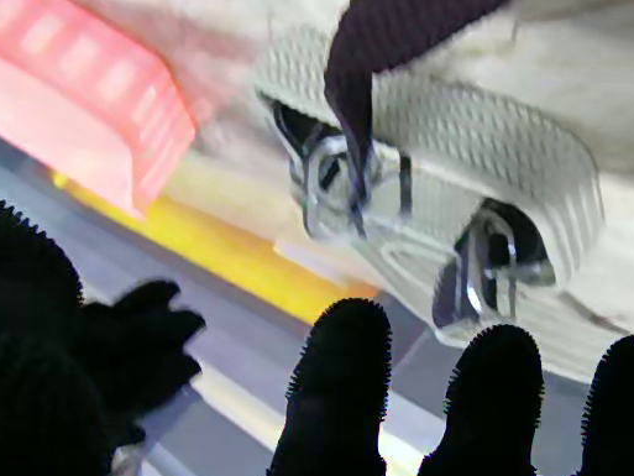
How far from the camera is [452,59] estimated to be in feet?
0.765

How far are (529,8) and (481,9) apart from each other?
0.067 m

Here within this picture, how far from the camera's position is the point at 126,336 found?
0.283 meters

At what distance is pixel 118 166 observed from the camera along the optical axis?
1.659ft

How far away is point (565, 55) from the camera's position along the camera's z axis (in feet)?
0.634

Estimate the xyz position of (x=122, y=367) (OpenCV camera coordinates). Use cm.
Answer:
(-7.4, 5.1, 27.7)

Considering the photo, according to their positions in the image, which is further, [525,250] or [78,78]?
[78,78]

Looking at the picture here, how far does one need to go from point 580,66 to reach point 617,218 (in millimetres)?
86

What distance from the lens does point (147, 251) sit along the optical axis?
86.0 centimetres

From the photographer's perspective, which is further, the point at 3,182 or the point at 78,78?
the point at 3,182

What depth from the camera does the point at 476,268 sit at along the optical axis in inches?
10.39

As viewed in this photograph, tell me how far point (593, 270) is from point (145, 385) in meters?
0.208

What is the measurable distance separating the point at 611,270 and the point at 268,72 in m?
0.175

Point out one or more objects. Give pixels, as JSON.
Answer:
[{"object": "beige buckle", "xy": [444, 182]}]

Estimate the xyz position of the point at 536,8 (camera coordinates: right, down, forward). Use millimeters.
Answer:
(61, -63, 184)

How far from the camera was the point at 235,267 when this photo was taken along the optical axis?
0.772 m

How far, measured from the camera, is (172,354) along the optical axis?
28.7cm

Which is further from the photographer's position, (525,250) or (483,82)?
(525,250)
